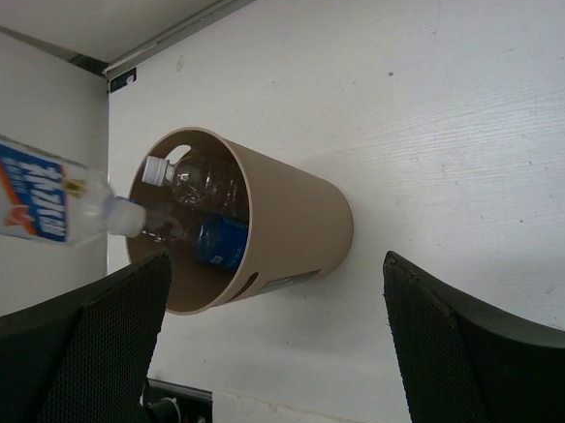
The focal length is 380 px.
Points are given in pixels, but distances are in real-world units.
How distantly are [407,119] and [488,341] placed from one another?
0.48 m

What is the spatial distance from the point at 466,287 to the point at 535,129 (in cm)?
19.9

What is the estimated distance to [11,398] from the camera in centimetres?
6.7

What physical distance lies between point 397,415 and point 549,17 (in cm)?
51.6

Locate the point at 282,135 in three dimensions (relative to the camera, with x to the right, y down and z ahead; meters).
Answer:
(0.000, -0.125, 0.631)

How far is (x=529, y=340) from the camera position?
0.207ft

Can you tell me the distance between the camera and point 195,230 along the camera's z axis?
0.46 meters

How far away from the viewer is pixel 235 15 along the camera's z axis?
718 mm

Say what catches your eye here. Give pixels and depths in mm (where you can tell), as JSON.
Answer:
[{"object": "blue-labelled bottle", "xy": [220, 242], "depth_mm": 459}, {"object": "white-labelled bottle", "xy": [36, 205], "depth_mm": 265}, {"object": "clear bottle", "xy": [201, 181]}]

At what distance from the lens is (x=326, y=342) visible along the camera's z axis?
55.6 centimetres

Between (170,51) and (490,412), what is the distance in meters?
0.90

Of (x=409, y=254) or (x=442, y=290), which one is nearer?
(x=442, y=290)

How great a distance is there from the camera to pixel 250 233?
33.5 cm

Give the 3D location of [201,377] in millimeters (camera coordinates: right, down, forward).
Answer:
(-151, 308, 700)

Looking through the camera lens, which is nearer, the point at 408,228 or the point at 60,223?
the point at 60,223

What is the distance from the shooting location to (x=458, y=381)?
0.08 m

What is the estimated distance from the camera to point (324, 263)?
1.619 ft

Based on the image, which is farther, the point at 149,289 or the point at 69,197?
the point at 69,197
